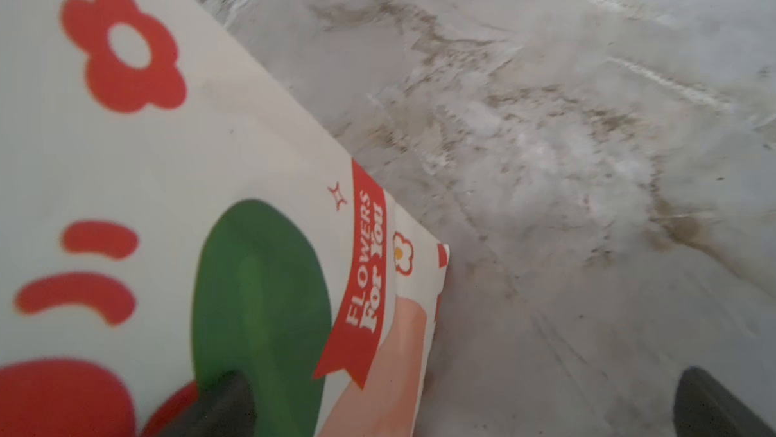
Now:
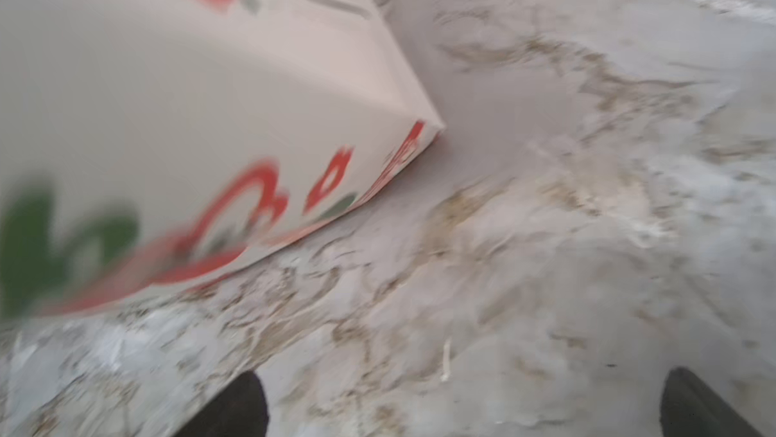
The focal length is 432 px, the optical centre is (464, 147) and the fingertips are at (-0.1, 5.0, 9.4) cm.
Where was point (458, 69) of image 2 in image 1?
[322, 28]
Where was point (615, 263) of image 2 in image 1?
[410, 187]
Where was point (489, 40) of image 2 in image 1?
[351, 1]
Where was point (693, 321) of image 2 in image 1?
[452, 225]
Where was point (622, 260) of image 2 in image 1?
[415, 184]
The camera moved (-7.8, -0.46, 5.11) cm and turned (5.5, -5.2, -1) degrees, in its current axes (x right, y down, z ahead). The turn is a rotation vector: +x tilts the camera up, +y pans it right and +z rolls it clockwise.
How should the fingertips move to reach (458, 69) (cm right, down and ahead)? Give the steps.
Match in image 1: (322, 28)
Lens distortion: small
With the camera's turn undone = (322, 28) rotated by (-5.5, 5.2, 1) degrees = (368, 72)
Disparity in x = 368 − 458 = -90 px
Pixels from centre = 368 − 464 = -96 px
Depth = (focal length × move right − pixels from centre × move ahead) / disparity = (432 × (-7.8) − (-96) × 5.11) / (-90) = (-3369.6 − (-490.56)) / (-90) = -2879.04 / (-90) = 32.0 cm
Right of the camera ≈ -0.4 cm
Down from the camera ≈ -5.4 cm
Offset = (right, down, depth) − fingertips = (-0.4, -5.4, 32.0) − (-0.1, 5.0, 9.4) = (-0.3, -10.4, 22.6) cm
Is that point where the fingertips would close? no
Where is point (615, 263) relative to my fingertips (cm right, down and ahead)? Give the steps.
Match in image 1: (410, 187)
Lens distortion: small
With the camera's turn undone = (410, 187) rotated by (-5.5, 5.2, 1) degrees = (448, 228)
Disparity in x = 448 − 615 = -167 px
Pixels from centre = 448 − 464 = -16 px
Depth = (focal length × move right − pixels from centre × move ahead) / disparity = (432 × (-7.8) − (-16) × 5.11) / (-167) = (-3369.6 − (-81.76)) / (-167) = -3287.84 / (-167) = 19.7 cm
Right of the camera ≈ 6.9 cm
Down from the camera ≈ 5.0 cm
Offset = (right, down, depth) − fingertips = (6.9, 5.0, 19.7) − (-0.1, 5.0, 9.4) = (7.0, 0.0, 10.3) cm
Is that point where the fingertips would close? no
